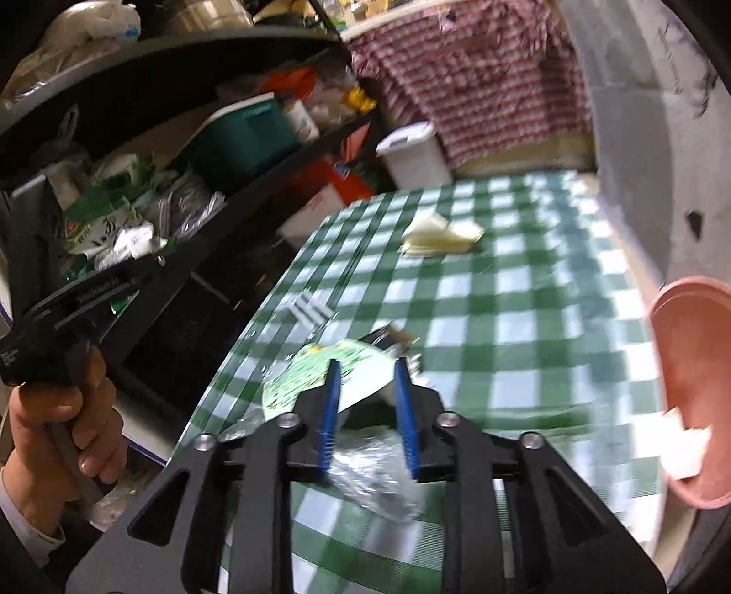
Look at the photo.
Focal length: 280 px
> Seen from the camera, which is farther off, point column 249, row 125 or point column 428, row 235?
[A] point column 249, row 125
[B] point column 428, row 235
A
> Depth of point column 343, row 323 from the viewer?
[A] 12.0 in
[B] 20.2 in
A
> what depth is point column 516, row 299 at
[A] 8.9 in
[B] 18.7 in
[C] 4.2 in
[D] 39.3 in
A
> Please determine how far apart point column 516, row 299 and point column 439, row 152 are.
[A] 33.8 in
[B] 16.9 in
A
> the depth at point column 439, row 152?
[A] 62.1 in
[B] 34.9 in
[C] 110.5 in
B
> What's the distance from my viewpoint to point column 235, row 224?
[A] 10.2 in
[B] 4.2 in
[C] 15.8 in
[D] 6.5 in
C
